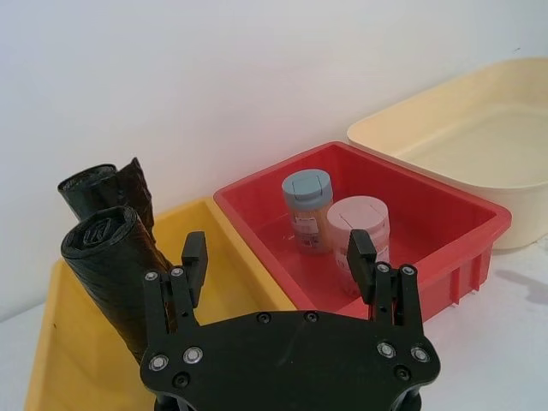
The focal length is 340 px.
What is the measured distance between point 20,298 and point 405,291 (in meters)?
0.464

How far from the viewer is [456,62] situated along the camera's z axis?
1.894ft

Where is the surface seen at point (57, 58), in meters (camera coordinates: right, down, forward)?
(-0.221, -0.154, 0.341)

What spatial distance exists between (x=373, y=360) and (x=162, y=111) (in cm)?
38.2

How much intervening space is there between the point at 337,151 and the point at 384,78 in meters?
0.183

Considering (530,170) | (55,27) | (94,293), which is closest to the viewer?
(94,293)

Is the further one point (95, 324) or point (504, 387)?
point (95, 324)

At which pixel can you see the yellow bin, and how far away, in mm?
(59, 368), 251 mm

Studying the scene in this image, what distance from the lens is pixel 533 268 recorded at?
28.7 centimetres

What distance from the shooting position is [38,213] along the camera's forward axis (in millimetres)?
387

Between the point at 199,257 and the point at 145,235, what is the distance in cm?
5.5

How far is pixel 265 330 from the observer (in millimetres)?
108

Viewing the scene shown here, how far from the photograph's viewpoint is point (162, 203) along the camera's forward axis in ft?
1.450

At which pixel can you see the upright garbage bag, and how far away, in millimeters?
(111,265), 175 millimeters

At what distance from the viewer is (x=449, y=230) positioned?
30.1 centimetres

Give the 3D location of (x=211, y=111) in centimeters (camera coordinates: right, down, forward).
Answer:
(-8.1, -12.4, 42.8)

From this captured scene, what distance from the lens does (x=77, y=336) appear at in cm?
30.3

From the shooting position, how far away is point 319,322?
11.1 centimetres
